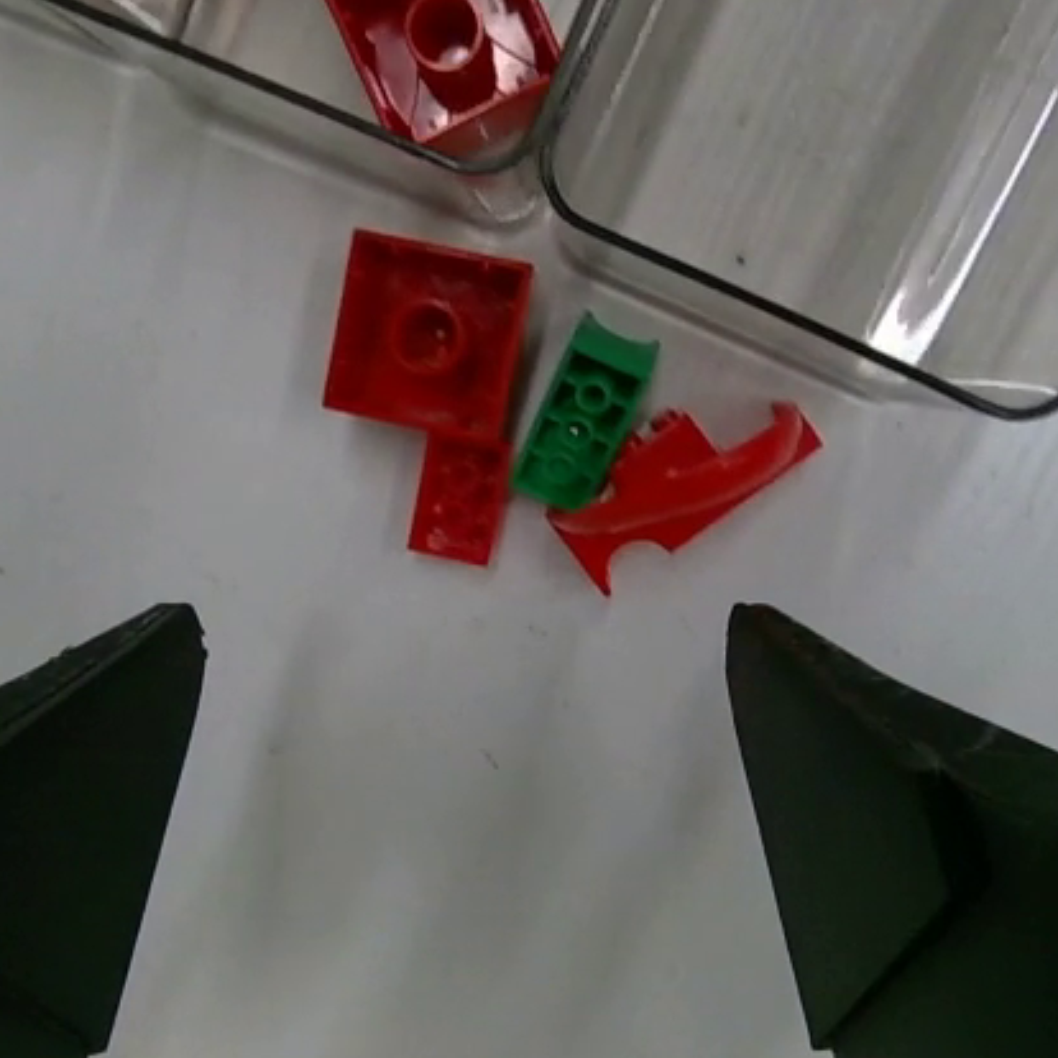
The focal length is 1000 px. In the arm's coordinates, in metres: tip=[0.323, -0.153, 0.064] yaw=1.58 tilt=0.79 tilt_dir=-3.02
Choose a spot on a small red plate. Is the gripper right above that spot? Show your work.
Small red plate: at (461, 504)
Where the gripper would land: (496, 573)
Error right in the image ≈ -0.006 m
Error up in the image ≈ 0.015 m
Image right, in the arm's axes = (cos(yaw), sin(yaw)) = (cos(1.58), sin(1.58)) = (-0.009, 1.000)
Image up, in the arm's axes = (-sin(yaw), cos(yaw)) = (-1.000, -0.009)
Move = error right × image right + error up × image up = -0.006 × (-0.009, 1.000) + 0.015 × (-1.000, -0.009) = (-0.015, -0.006) m
Target = tip + move = (0.323, -0.153) + (-0.015, -0.006) = (0.308, -0.159) m
Length of the move = √((-0.015)² + (-0.006)²) = 0.016 m
Lined up (within 0.02 m)? 0.016 < 0.02, so yes
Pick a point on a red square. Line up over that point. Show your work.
Red square: at (428, 336)
Where the gripper would land: (496, 573)
Error right in the image ≈ -0.010 m
Error up in the image ≈ 0.045 m
Image right, in the arm's axes = (cos(yaw), sin(yaw)) = (cos(1.58), sin(1.58)) = (-0.009, 1.000)
Image up, in the arm's axes = (-sin(yaw), cos(yaw)) = (-1.000, -0.009)
Move = error right × image right + error up × image up = -0.010 × (-0.009, 1.000) + 0.045 × (-1.000, -0.009) = (-0.045, -0.010) m
Target = tip + move = (0.323, -0.153) + (-0.045, -0.010) = (0.278, -0.163) m
Length of the move = √((-0.045)² + (-0.010)²) = 0.046 m
Lined up already (within 0.02 m)? 0.046 ≥ 0.02, so no
